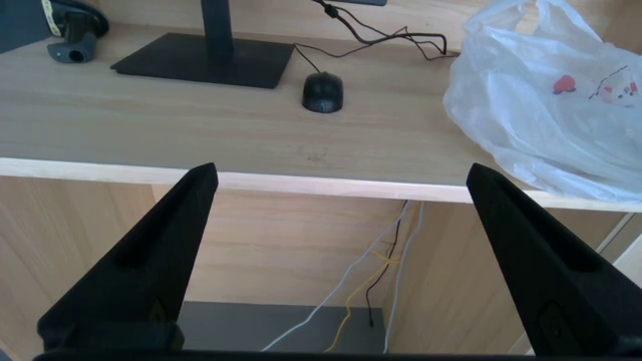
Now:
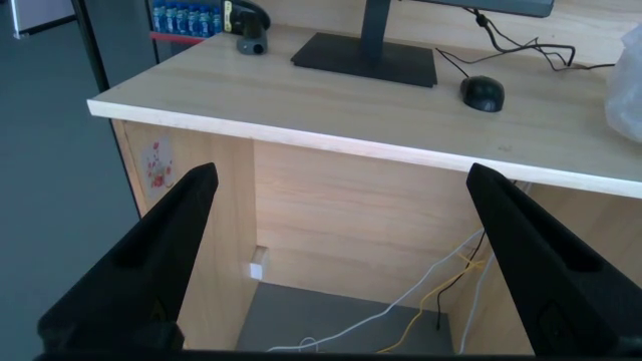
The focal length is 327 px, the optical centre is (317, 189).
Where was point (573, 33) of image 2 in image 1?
[445, 21]
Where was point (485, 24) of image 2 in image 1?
[336, 15]
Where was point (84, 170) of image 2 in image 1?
out of view
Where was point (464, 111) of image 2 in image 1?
[293, 115]
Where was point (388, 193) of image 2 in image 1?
[295, 196]
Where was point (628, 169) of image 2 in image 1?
[439, 171]
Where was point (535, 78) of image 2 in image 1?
[401, 70]
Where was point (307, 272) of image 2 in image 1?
[231, 284]
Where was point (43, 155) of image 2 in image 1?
out of view
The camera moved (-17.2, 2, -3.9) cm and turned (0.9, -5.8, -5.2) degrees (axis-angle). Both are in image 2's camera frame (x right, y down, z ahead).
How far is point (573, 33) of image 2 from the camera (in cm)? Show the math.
In image 1: (445, 21)
Lens distortion: small
Corrected for the turn = (445, 21) rotated by (-0.9, 5.8, 5.2) degrees = (499, 34)
Shift in x = 499 - 573 = -74 px
Pixels from centre = 499 - 317 = 182 px
Depth = (focal length · move right - pixels from centre · move ahead) / shift = (327 · (-17.2) - 182 · (-3.9)) / (-74) = (-5624.4 - (-709.8)) / (-74) = -4914.6 / (-74) = 66.4 cm
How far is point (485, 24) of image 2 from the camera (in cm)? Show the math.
In image 1: (336, 15)
Lens distortion: small
Corrected for the turn = (336, 15) rotated by (-0.9, 5.8, 5.2) degrees = (385, 23)
Shift in x = 385 - 485 = -100 px
Pixels from centre = 385 - 317 = 68 px
Depth = (focal length · move right - pixels from centre · move ahead) / shift = (327 · (-17.2) - 68 · (-3.9)) / (-100) = (-5624.4 - (-265.2)) / (-100) = -5359.2 / (-100) = 53.6 cm
